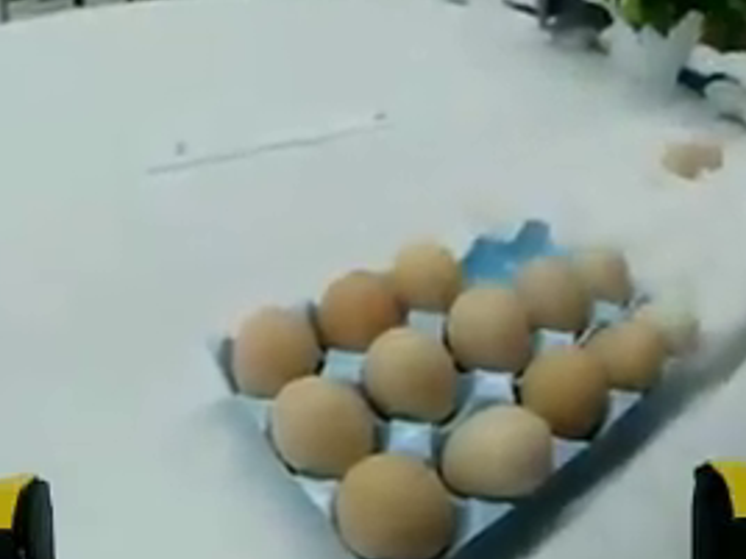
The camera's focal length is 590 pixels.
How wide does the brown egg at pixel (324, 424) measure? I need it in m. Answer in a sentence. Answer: The brown egg at pixel (324, 424) is roughly 0.041 metres across.
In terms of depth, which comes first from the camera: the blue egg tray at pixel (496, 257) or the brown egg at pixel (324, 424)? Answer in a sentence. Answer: Between the blue egg tray at pixel (496, 257) and the brown egg at pixel (324, 424), the lens is nearest to the brown egg.
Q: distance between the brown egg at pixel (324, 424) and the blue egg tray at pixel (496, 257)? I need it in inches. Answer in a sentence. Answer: The distance separating the brown egg at pixel (324, 424) and the blue egg tray at pixel (496, 257) is roughly 7.2 inches.
